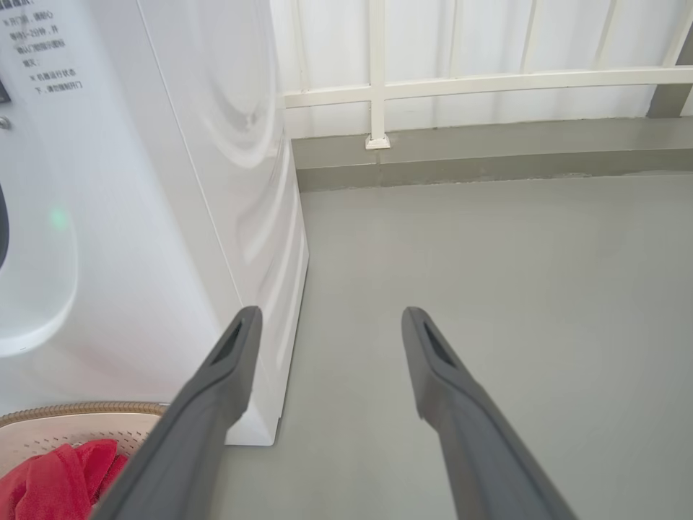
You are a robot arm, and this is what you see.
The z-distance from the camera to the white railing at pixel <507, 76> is 1024 mm.
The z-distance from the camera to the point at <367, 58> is 1118 mm.
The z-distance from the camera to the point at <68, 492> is 316 mm.
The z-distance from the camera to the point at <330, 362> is 576 mm.
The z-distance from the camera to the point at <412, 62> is 1127 mm.
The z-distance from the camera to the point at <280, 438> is 474 mm.
